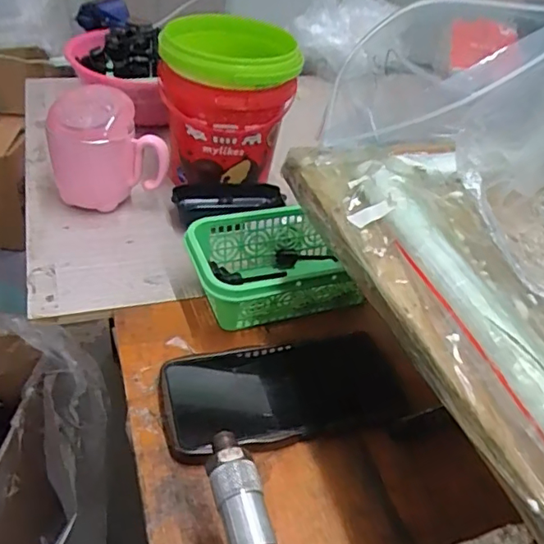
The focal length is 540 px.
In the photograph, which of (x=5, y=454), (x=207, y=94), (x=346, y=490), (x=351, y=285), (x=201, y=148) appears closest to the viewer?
(x=346, y=490)

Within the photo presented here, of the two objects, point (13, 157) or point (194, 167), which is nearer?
point (194, 167)

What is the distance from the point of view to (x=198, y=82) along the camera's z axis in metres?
0.48

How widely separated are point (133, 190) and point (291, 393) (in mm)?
280

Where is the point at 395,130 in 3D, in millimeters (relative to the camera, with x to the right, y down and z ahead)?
(101, -117, 449)

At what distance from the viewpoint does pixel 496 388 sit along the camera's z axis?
22.3cm

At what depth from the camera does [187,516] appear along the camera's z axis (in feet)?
1.03

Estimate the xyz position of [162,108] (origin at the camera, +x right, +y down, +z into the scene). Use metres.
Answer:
(-0.130, -0.195, 0.642)

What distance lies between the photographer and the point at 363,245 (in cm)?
30.5

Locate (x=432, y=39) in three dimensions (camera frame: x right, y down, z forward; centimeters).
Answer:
(24.5, -35.4, 83.4)

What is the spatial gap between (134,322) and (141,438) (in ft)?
0.34

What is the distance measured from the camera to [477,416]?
0.22 metres

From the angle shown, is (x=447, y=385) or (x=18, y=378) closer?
(x=447, y=385)

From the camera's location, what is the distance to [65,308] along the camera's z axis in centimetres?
42.6

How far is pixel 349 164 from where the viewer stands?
1.181ft

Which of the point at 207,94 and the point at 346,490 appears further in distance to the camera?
the point at 207,94

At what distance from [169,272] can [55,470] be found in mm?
280

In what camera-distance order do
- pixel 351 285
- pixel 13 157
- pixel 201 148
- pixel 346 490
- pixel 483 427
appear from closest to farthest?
pixel 483 427
pixel 346 490
pixel 351 285
pixel 201 148
pixel 13 157

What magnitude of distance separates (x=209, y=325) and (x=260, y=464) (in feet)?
0.41

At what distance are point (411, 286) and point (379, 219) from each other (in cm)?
5.3

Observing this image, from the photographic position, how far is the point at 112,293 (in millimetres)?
443

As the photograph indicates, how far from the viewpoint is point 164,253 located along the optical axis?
0.49 metres

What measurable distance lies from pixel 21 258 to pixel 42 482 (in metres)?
1.02
